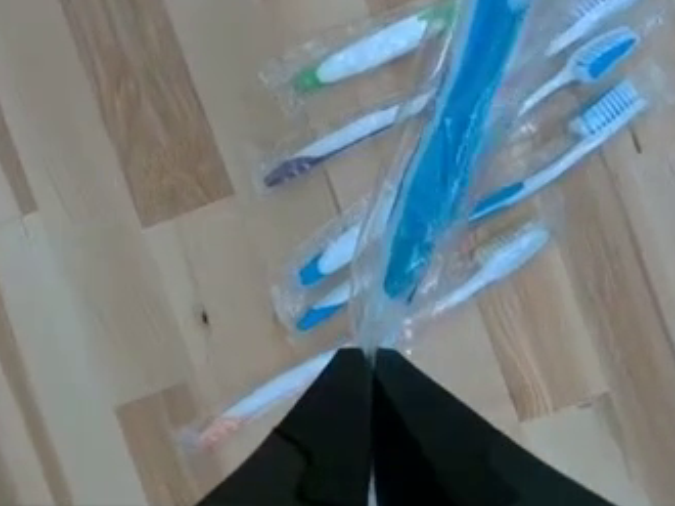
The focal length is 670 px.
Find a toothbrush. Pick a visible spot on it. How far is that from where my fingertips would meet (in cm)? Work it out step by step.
Where the fingertips would meet: pixel (369, 376), depth ~ 10.9 cm
Toothbrush: pixel (612, 46), depth ~ 29.4 cm
Forward = object depth - fingertip depth = 29.4 - 10.9 = 18.5 cm
Right of the fingertips ~ 12.6 cm
Down from the fingertips ~ -11.5 cm
Total distance = sqrt(forward**2 + right**2 + down**2) = sqrt(18.5**2 + 12.6**2 + (-11.5)**2) = 25.2 cm
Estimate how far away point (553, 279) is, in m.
0.307
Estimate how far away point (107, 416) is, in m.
0.316
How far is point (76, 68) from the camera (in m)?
0.311
